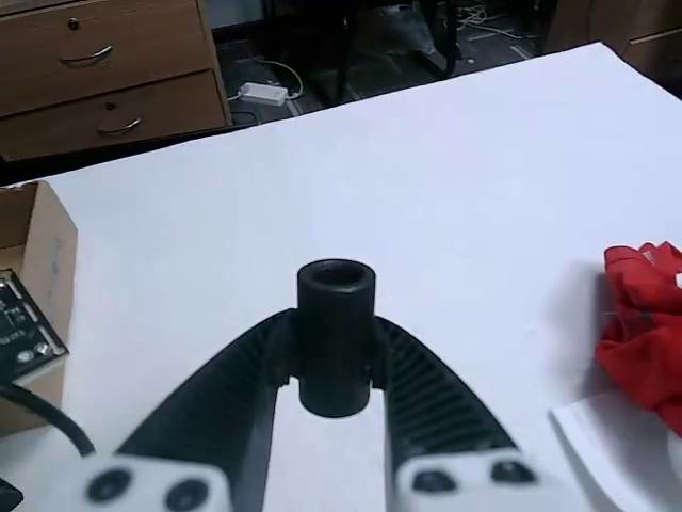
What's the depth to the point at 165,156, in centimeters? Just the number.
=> 40.8
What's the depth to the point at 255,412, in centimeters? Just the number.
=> 9.5
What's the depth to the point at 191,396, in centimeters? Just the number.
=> 9.8
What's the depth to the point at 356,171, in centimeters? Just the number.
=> 39.0
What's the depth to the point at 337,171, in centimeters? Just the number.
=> 39.1
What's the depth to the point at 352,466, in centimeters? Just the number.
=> 24.6
